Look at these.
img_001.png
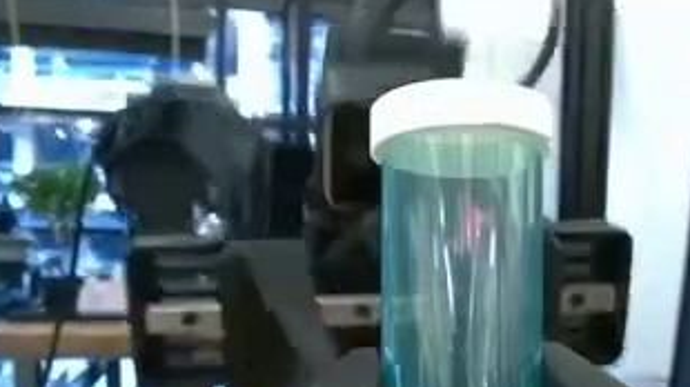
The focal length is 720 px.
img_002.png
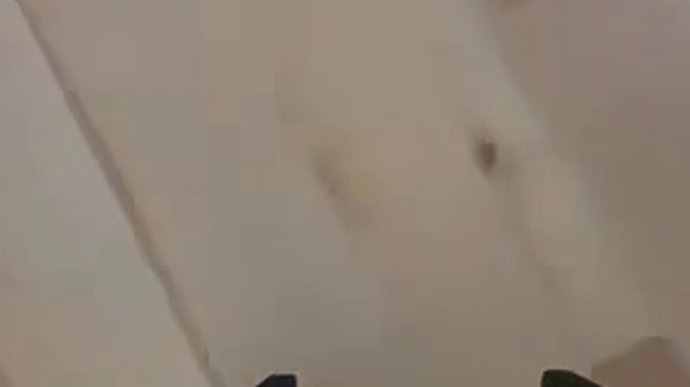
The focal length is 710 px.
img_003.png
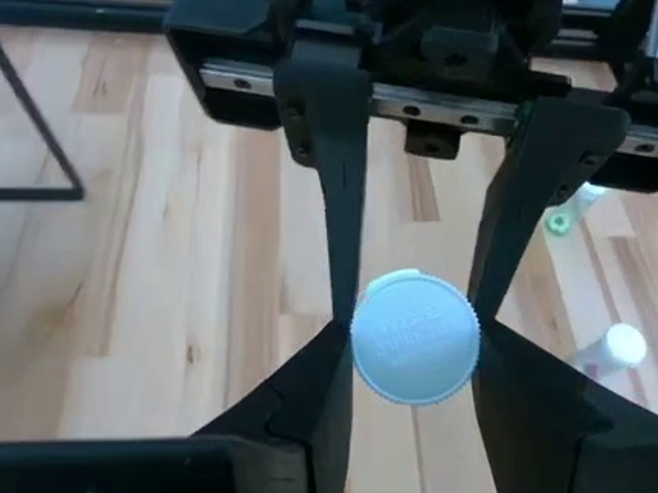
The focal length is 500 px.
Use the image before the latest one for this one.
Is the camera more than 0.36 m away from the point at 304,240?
no

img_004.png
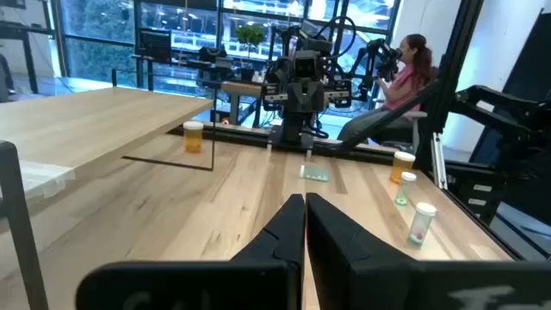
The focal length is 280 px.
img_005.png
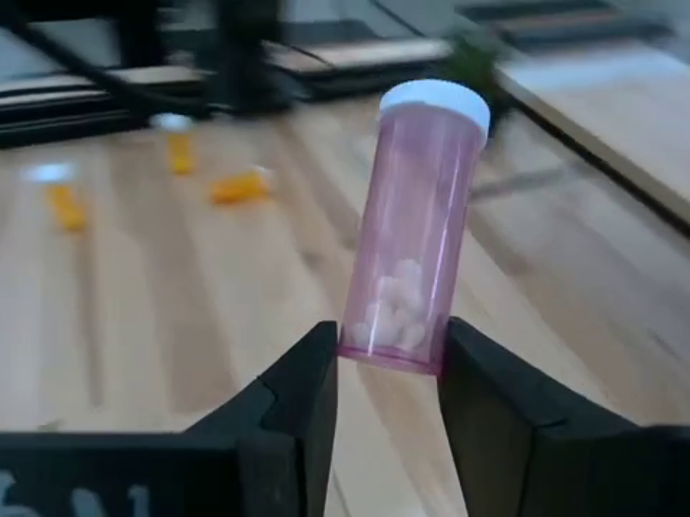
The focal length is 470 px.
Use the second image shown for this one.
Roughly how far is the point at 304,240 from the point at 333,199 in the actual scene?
The distance is about 0.011 m.

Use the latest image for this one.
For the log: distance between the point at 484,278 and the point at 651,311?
0.158 m or so.

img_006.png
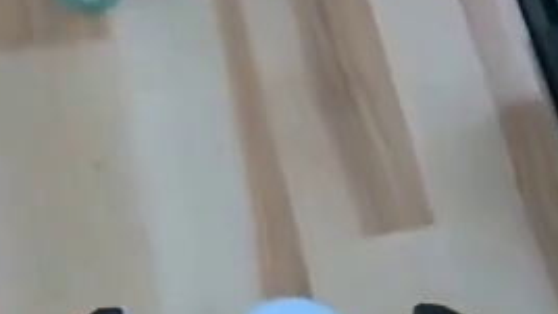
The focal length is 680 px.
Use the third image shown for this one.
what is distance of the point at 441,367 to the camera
It's roughly 0.093 m from the lens.

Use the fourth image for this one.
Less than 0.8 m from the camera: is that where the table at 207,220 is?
yes

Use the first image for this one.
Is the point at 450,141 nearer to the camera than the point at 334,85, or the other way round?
The point at 450,141 is nearer the lens.

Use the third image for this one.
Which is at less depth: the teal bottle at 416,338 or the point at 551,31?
The teal bottle at 416,338 is closer.

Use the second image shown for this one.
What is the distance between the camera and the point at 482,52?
Close to 0.158 m.

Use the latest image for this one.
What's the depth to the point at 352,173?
About 0.212 m.

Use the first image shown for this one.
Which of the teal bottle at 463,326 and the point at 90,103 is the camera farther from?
It's the point at 90,103.

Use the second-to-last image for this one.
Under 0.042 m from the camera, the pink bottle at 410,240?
no

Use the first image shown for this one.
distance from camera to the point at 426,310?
Looks like 0.098 m.

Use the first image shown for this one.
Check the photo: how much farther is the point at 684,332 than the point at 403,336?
It's 3.217 m deeper.

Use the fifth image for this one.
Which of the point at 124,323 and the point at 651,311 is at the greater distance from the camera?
The farther one is the point at 651,311.

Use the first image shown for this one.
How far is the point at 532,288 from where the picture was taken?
It's roughly 0.099 m from the lens.

